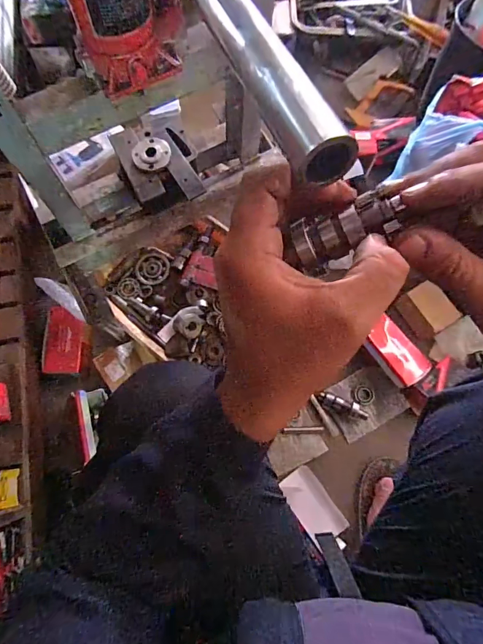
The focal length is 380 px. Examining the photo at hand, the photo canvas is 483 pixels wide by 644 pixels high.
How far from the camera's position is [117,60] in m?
0.364

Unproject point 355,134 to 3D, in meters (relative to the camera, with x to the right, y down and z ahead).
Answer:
(0.242, -0.401, 0.832)

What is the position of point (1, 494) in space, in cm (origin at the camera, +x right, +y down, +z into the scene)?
(-33.7, 24.2, 51.7)

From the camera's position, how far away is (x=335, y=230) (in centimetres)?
21.2

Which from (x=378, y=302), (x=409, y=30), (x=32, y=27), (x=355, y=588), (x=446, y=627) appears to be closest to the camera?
(x=378, y=302)

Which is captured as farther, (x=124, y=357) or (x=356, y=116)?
(x=356, y=116)

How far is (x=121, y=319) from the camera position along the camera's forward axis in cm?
72.5

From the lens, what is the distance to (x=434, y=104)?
24.40 inches

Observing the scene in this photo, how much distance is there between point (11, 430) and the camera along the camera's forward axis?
552 millimetres

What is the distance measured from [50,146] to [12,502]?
489mm

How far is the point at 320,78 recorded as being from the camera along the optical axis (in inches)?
36.55

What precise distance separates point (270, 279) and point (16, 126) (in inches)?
14.08

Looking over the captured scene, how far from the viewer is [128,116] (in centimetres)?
43.3

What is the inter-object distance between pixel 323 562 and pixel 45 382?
0.530 meters

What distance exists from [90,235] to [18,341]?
0.784 ft

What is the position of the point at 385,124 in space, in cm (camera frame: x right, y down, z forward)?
(31.3, -43.0, 85.4)

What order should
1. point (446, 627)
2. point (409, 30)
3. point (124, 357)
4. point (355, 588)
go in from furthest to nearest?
point (409, 30) → point (124, 357) → point (355, 588) → point (446, 627)

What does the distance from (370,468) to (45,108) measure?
722mm

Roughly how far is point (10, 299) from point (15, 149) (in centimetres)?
35.7

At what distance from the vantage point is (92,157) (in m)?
0.687

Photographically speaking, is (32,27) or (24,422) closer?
(24,422)

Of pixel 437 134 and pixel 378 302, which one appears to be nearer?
pixel 378 302

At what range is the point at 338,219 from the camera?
21.0cm
